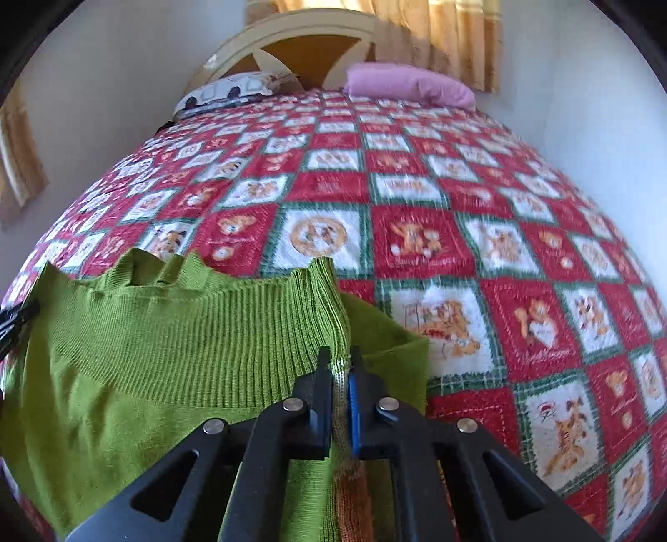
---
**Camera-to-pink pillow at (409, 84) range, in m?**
0.726

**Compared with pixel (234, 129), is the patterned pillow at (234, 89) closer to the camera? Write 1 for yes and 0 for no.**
0

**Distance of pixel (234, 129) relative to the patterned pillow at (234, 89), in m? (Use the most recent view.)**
0.620

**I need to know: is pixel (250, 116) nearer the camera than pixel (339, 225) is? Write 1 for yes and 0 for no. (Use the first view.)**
0

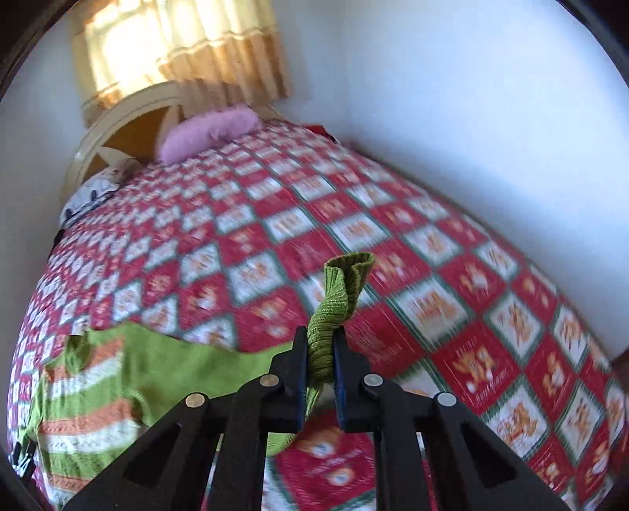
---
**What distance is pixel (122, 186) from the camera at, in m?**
1.011

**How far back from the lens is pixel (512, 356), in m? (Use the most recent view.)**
0.209

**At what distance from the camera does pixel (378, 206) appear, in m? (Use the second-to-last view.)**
0.258

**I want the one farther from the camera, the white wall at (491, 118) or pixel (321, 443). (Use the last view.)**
white wall at (491, 118)

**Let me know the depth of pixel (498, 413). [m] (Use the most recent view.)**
0.169

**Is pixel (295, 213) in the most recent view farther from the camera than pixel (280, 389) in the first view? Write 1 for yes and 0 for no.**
1

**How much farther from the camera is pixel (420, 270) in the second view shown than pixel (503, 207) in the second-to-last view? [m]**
0.070

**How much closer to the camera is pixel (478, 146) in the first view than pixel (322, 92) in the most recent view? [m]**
1.079

